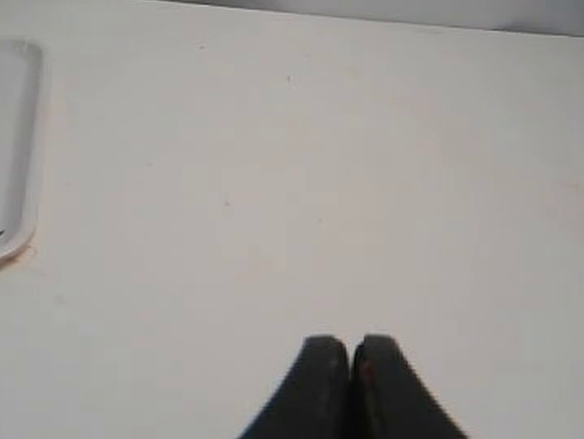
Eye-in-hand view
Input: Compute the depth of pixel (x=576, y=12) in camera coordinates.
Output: 27.1 inches
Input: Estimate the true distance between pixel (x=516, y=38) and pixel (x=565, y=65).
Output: 2.3 inches
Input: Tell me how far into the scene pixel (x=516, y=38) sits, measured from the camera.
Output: 27.6 inches
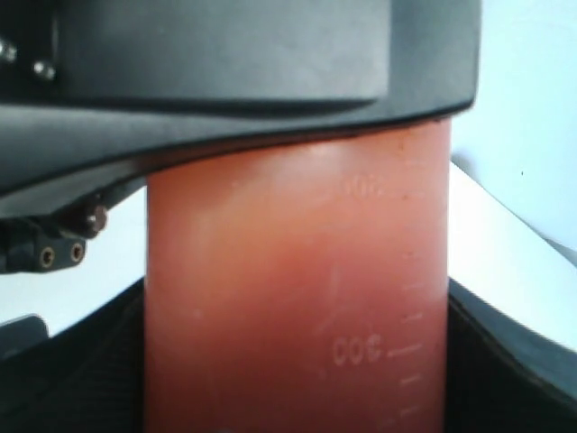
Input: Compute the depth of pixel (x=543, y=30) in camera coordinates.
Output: 13.2 inches
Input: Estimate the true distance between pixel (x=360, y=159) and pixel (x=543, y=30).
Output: 13.3 inches
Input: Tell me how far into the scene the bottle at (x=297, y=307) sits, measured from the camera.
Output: 3.0 inches
